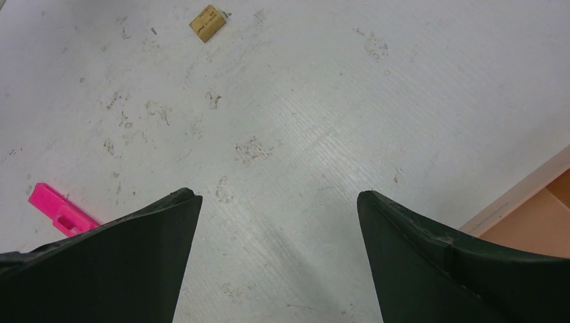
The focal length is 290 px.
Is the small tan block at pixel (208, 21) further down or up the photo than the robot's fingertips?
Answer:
Up.
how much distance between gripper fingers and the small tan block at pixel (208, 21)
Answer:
~0.231 meters.
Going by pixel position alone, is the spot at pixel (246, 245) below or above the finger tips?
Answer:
Below.
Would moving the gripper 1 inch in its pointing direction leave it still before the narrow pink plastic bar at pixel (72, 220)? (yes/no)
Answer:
Yes.
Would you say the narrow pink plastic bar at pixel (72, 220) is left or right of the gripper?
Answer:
Left.
